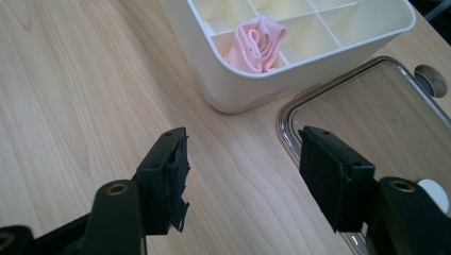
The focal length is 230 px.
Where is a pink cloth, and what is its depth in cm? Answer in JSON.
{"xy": [259, 36], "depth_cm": 18.9}
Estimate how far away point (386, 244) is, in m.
0.060
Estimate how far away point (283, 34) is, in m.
0.187
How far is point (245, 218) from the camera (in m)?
0.191
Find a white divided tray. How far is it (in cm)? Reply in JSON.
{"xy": [338, 29], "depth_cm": 27.3}
